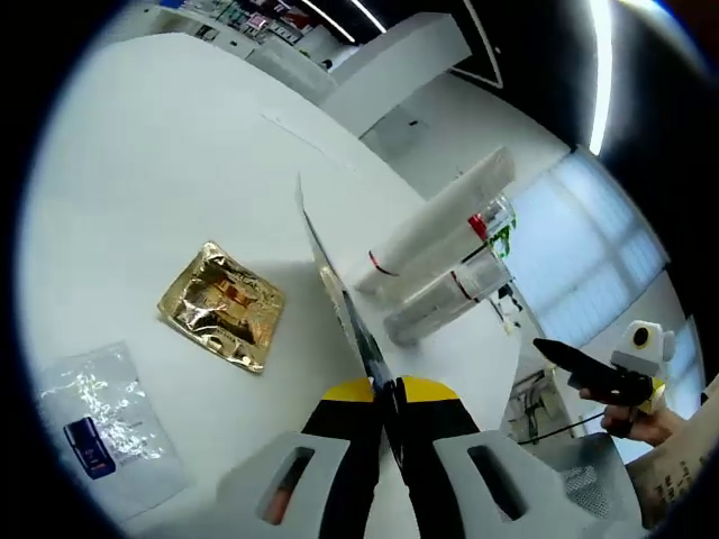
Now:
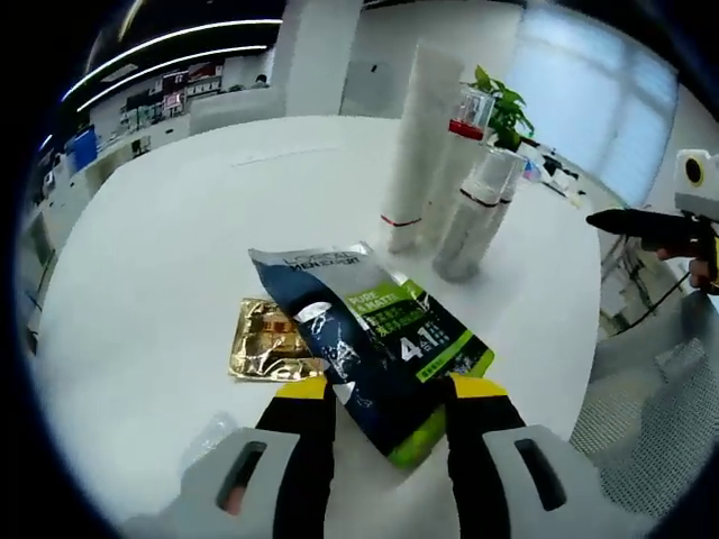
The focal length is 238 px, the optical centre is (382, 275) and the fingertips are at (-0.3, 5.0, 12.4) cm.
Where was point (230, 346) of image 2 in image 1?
[174, 279]
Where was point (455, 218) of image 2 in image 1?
[429, 292]
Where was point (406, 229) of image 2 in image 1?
[382, 277]
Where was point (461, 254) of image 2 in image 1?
[419, 323]
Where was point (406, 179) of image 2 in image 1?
[413, 236]
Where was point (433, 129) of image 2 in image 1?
[460, 211]
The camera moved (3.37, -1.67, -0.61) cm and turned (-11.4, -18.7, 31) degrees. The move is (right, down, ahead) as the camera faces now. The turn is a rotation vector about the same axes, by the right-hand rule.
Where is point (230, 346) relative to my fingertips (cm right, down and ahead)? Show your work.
Same point in image 1: (174, 279)
Lens distortion: too large to triangulate
Depth ≈ 12.8 cm
Right of the camera ≈ -10.0 cm
Down from the camera ≈ 4.6 cm
Offset = (right, down, depth) - fingertips = (-10.0, 4.6, 12.8) - (-0.3, 5.0, 12.4) = (-9.7, -0.4, 0.4) cm
Is that point where the fingertips would close? no
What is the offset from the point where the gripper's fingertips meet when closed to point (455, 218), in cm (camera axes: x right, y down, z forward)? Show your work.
Same point in image 1: (429, 292)
Lens distortion: small
Corrected for the turn = (429, 292) rotated by (11.4, 18.7, -31) degrees = (505, 192)
Parallax in x = 505 - 455 = 50 px
Pixels from centre = 505 - 382 = 123 px
Depth = (focal length · move right - pixels from centre · move ahead) / parallax = (238 · 3.37 - 123 · (-0.61)) / 50 = (802.06 - (-75.03)) / 50 = 877.09 / 50 = 17.5 cm
Right of the camera ≈ 5.6 cm
Down from the camera ≈ -4.5 cm
Offset = (right, down, depth) - fingertips = (5.6, -4.5, 17.5) - (-0.3, 5.0, 12.4) = (5.9, -9.5, 5.1) cm
Is that point where the fingertips would close? no
